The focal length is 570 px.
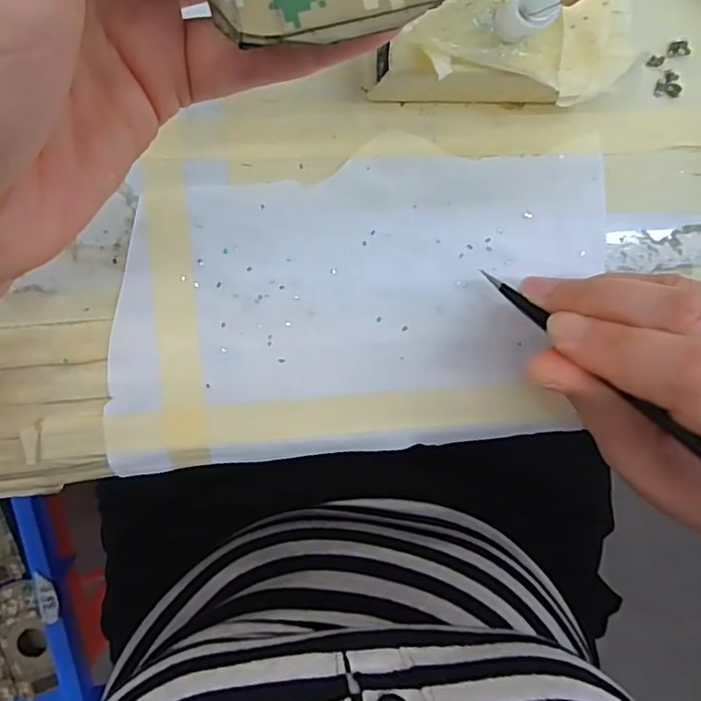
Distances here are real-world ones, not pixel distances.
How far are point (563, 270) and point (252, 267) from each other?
11.9 cm

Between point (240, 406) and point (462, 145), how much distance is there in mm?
127

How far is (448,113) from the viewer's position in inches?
8.18

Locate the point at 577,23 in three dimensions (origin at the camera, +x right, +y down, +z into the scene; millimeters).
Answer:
(71, -105, 177)

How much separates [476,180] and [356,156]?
0.05 meters

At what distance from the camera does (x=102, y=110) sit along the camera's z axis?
11.8cm

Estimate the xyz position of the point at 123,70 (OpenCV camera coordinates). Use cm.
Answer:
(-5.2, -6.4, 12.0)

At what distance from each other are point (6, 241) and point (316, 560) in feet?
0.79

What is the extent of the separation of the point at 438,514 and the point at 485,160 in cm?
22.7

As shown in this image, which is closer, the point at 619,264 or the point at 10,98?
the point at 10,98

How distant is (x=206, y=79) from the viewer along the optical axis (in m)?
0.13

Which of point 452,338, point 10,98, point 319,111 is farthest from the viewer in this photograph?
point 452,338

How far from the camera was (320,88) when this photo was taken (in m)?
0.20

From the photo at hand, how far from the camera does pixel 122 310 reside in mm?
199

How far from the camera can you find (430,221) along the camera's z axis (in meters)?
0.21

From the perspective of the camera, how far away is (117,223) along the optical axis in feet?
0.64

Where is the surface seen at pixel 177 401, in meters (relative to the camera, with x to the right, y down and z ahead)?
(-0.064, 0.018, 0.206)

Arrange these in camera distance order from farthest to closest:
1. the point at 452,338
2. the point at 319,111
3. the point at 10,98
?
the point at 452,338 → the point at 319,111 → the point at 10,98

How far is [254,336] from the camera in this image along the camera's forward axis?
208mm

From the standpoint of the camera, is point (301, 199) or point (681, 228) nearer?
point (301, 199)

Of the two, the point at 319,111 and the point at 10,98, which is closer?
the point at 10,98

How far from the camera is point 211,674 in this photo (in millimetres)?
198

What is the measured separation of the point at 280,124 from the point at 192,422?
0.11 meters
